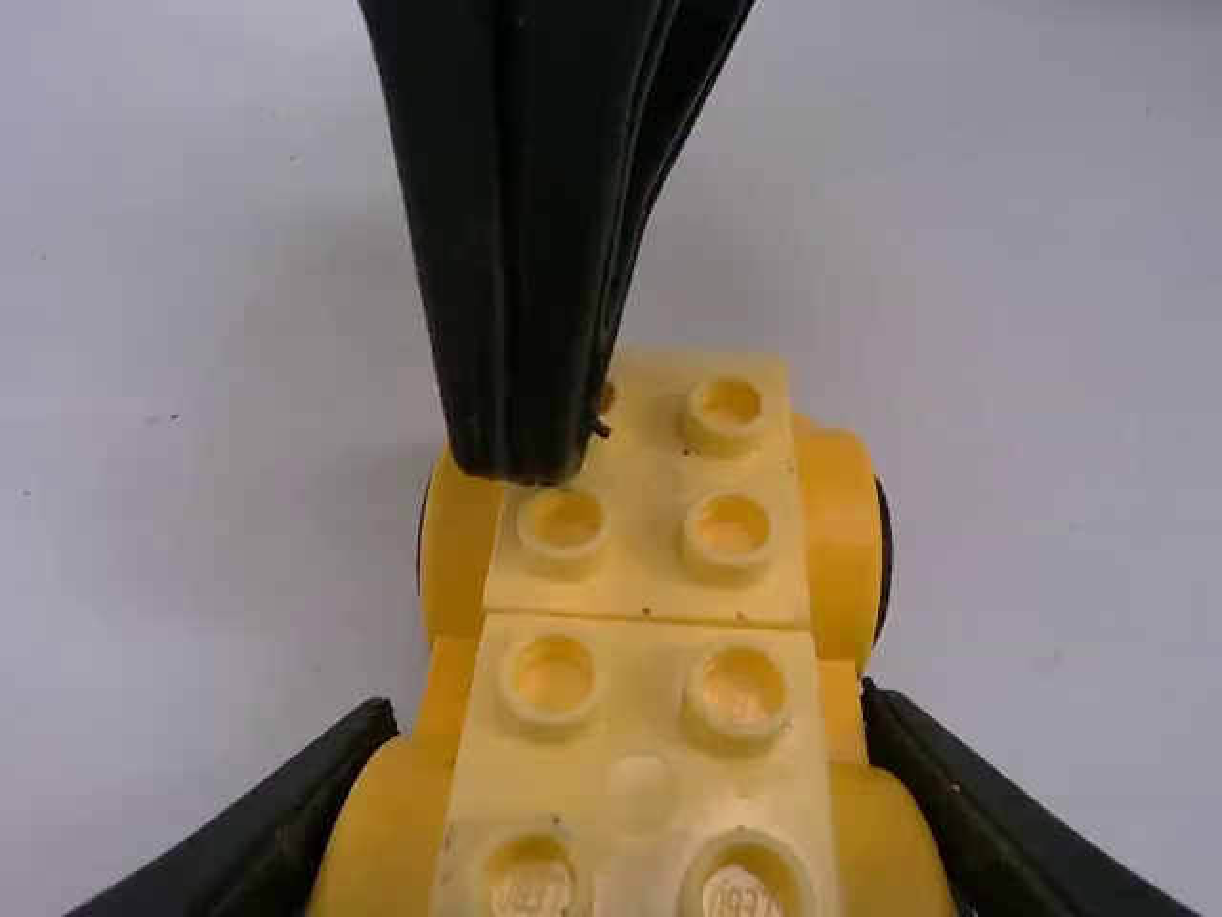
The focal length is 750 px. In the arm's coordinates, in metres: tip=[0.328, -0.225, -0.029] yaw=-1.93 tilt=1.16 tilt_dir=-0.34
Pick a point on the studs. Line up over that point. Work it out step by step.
Studs: pixel (726, 533)
Going straight down, the gripper lands at: (631, 736)
Offset right in the picture ≈ 0.011 m
Offset up in the picture ≈ 0.010 m
Picture right, in the arm's axes = (cos(yaw), sin(yaw)) = (cos(-1.93), sin(-1.93)) = (-0.352, -0.936)
Picture up, in the arm's axes = (-sin(yaw), cos(yaw)) = (0.936, -0.352)
Move = offset right × picture right + offset up × picture up = 0.011 × (-0.352, -0.936) + 0.010 × (0.936, -0.352) = (0.005, -0.014) m
Goal = tip + move = (0.328, -0.225) + (0.005, -0.014) = (0.333, -0.239) m
Distance to move = √(0.005² + (-0.014)²) = 0.015 m
Lined up already (within 0.02 m)? 0.015 < 0.02, so yes
